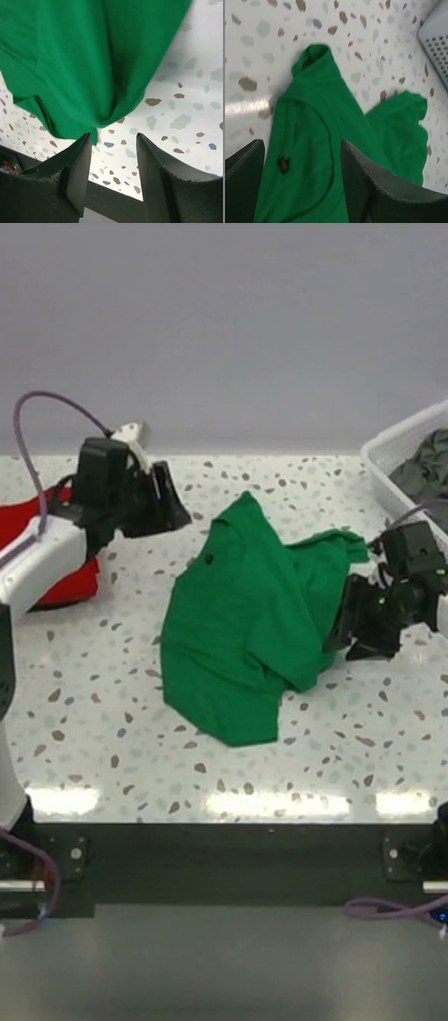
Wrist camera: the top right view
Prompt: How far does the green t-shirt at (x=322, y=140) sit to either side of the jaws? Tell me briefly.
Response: Something like 0.7 inches to the right.

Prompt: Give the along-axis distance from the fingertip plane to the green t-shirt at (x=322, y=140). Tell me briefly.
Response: Roughly 3.0 inches ahead of the tips.

